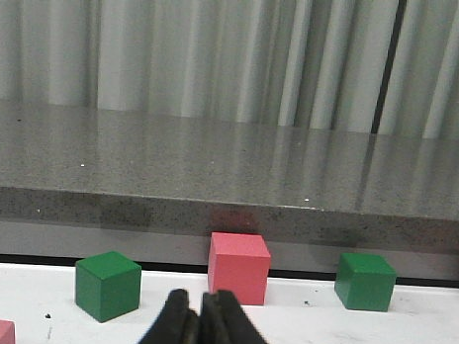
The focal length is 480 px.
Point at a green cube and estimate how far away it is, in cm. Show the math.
Location: (108, 277)
Edge pixels: (108, 252), (108, 319)
Span in the image = 319 - 252 = 67 px
Physical span ≈ 6.9 cm
Distance = focal length · physical span / span in the image = 480 · 6.9 / 67 = 49.4 cm
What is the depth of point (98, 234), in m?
0.578
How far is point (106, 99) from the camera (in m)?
1.144
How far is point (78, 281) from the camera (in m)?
0.487
